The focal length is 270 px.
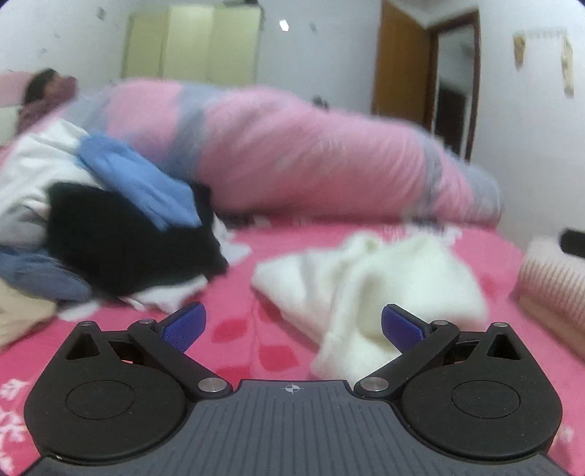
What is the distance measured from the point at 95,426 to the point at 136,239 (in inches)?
15.69

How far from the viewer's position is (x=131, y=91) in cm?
43.7

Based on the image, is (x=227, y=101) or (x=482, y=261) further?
(x=482, y=261)

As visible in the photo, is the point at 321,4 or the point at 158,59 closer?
the point at 158,59

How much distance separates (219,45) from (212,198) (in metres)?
1.67

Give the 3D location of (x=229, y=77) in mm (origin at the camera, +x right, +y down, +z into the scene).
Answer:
(-467, -1170, 1688)

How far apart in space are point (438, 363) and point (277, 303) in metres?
0.29

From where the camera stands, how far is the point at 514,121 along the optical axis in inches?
46.30

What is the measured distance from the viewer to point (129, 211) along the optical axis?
0.38 meters

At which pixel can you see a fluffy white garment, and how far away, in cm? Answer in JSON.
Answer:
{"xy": [369, 282], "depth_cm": 23.7}

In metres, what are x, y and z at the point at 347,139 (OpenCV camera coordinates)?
(0.113, -0.214, 0.548)

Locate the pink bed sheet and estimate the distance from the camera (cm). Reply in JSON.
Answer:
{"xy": [241, 330], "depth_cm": 33.4}

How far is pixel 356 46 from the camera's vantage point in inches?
75.81

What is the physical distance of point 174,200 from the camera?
0.45 metres

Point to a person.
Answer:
(44, 95)

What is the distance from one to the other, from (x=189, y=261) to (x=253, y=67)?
1819mm

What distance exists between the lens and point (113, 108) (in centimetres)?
41.8

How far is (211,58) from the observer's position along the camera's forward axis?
5.180 ft

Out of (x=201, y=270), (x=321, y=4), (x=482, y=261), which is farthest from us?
(x=321, y=4)

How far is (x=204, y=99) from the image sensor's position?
0.49 meters
